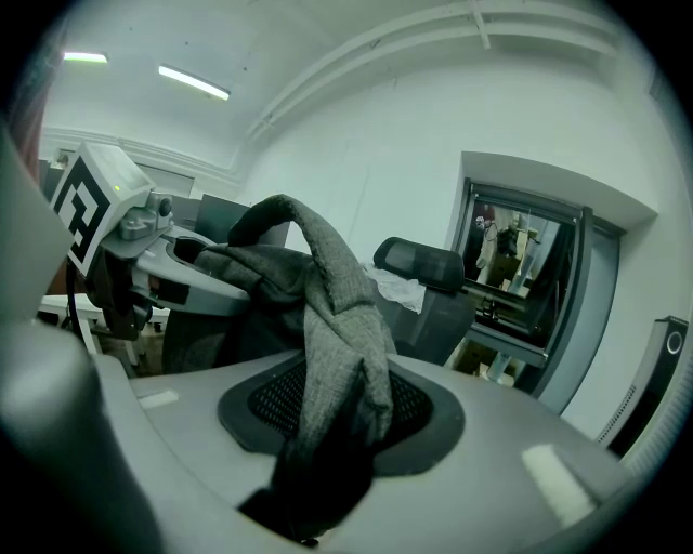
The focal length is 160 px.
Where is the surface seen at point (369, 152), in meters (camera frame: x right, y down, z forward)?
(0.196, -0.940, 1.101)

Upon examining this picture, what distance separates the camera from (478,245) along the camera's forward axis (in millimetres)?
1027

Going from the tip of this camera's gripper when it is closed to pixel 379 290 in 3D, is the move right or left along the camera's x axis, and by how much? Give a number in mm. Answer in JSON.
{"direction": "right", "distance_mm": 160}

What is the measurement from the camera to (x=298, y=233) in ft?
5.207

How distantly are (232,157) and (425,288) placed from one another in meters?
4.389

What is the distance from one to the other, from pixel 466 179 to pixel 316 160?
4.712 ft

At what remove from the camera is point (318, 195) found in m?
1.450

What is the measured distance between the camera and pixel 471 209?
86.3 centimetres

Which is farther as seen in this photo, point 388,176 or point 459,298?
point 388,176

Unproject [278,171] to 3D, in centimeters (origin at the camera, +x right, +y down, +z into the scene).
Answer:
(-98.9, -152.4, 214.4)

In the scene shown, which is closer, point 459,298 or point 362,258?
point 459,298

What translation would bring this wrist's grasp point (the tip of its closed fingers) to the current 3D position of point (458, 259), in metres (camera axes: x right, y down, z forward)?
(0.466, -0.107, 0.476)

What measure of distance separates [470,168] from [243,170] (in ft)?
14.067

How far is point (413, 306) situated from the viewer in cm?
61.7

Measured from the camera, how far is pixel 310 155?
1.657 meters

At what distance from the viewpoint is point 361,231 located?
1.084 m

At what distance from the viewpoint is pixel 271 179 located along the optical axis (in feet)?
7.493

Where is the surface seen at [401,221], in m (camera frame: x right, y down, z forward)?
(0.328, -0.298, 0.899)

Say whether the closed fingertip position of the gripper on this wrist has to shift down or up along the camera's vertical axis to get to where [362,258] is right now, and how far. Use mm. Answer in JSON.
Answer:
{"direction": "up", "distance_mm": 148}

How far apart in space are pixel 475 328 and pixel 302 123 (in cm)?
320.5

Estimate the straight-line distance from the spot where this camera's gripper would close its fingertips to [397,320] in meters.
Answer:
0.589

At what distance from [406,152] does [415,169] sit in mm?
171

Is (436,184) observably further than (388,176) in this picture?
No

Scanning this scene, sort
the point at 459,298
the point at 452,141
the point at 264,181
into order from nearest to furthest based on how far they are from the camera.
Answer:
1. the point at 459,298
2. the point at 452,141
3. the point at 264,181

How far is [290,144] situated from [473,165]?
246.0cm

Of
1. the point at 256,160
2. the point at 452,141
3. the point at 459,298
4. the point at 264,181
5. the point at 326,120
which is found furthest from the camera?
the point at 256,160

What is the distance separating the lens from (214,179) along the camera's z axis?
2.785 meters
